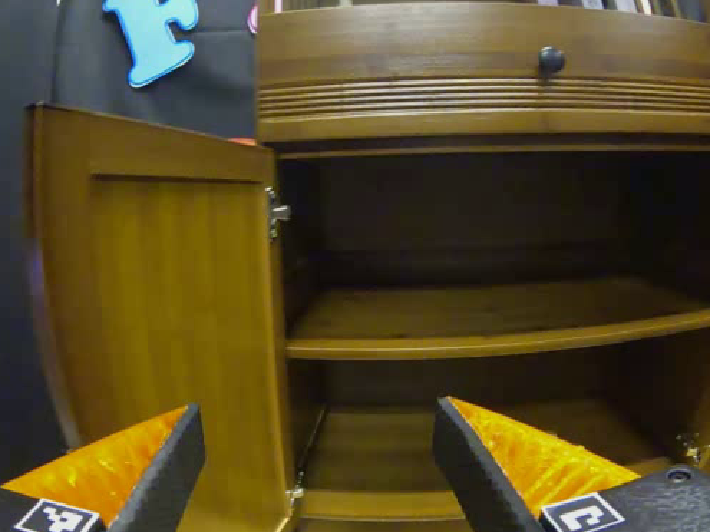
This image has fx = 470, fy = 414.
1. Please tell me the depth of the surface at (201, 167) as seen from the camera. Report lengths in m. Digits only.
0.281
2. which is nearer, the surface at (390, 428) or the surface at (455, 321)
surface at (455, 321)
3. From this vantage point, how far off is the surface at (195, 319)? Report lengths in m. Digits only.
0.286
